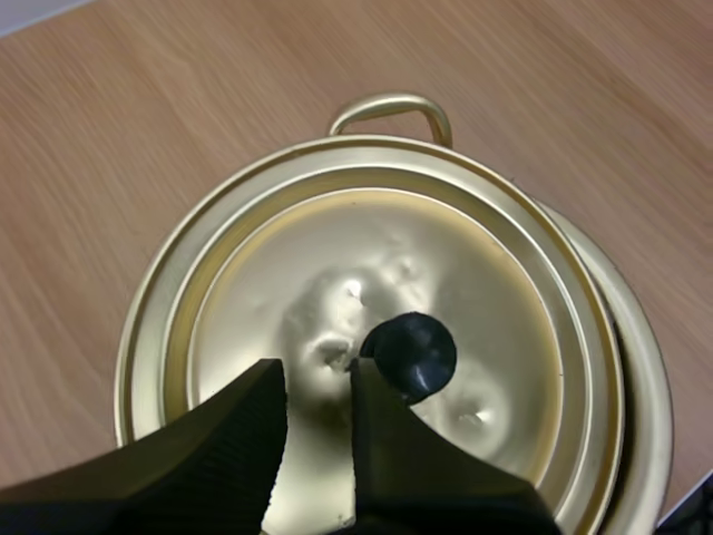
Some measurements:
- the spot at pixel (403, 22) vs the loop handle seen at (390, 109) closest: the loop handle seen at (390, 109)
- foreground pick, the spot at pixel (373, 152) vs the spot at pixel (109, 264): the spot at pixel (373, 152)
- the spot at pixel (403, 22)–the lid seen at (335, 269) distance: 23 centimetres
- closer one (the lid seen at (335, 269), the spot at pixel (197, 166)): the lid seen at (335, 269)
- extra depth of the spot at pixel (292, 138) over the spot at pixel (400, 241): 11 centimetres
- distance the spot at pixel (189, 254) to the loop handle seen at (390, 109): 9 centimetres
